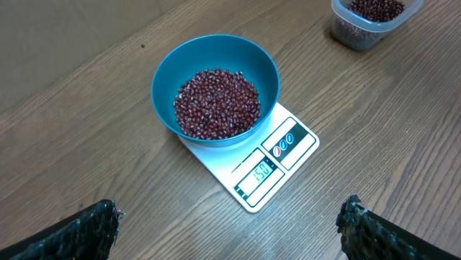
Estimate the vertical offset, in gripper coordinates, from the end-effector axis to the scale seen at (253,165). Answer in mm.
120 millimeters down
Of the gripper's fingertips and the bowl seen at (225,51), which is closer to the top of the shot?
The bowl seen at (225,51)
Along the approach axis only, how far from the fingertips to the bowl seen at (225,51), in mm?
Around 301 millimeters
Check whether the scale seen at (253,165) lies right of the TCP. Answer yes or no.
Yes
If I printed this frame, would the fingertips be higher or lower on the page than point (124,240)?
Higher
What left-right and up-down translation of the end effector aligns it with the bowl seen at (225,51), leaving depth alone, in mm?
10 millimeters left and 24 millimeters up
